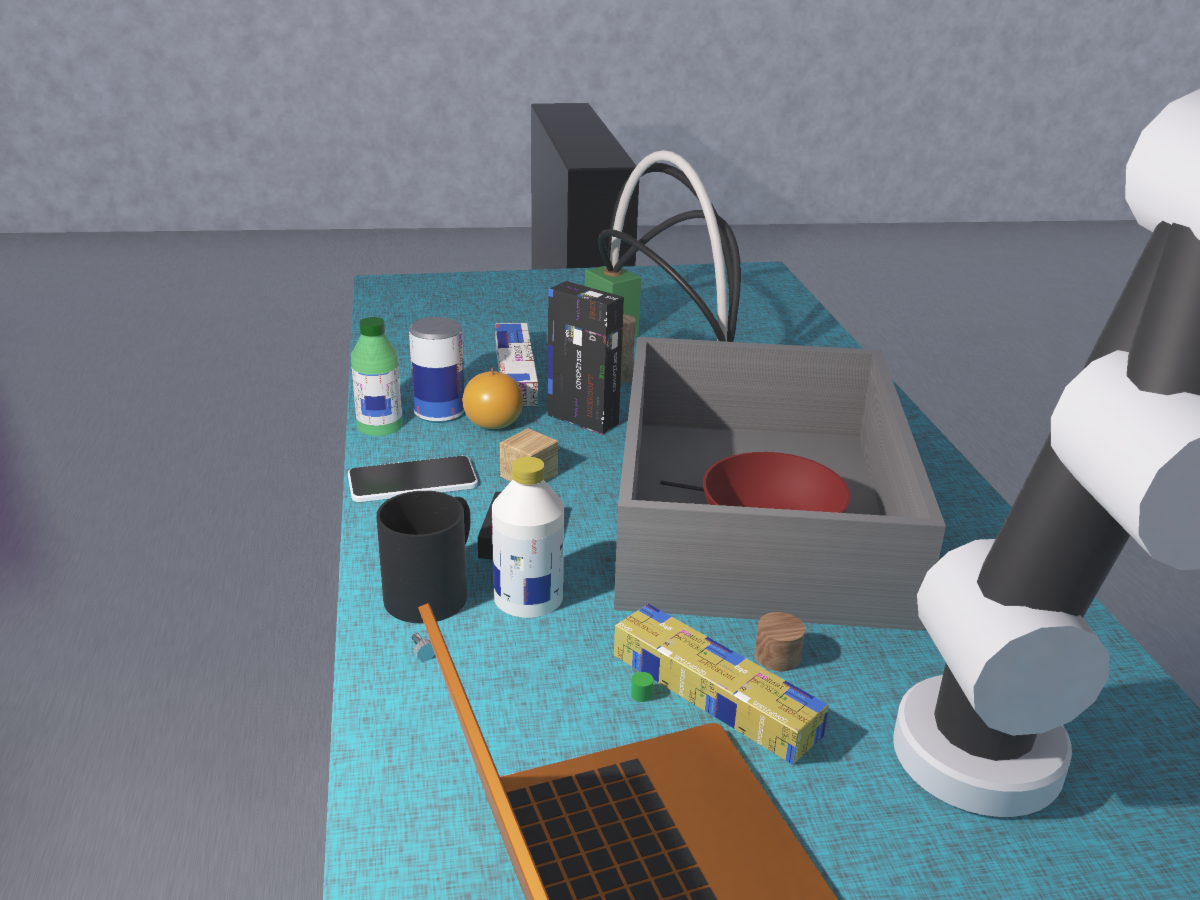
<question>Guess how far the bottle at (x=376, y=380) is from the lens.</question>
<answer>1.35 meters</answer>
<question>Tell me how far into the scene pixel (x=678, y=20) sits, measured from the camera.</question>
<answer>4.25 meters</answer>
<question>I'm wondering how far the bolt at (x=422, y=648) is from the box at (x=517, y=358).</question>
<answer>0.59 meters</answer>
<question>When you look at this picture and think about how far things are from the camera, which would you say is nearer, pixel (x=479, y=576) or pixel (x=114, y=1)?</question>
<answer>pixel (x=479, y=576)</answer>
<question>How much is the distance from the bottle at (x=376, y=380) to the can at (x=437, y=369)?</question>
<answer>0.08 meters</answer>
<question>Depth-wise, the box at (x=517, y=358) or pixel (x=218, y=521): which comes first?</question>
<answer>the box at (x=517, y=358)</answer>
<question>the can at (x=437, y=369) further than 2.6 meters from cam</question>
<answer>no</answer>
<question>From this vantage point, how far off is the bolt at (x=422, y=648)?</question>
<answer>1.01 meters</answer>
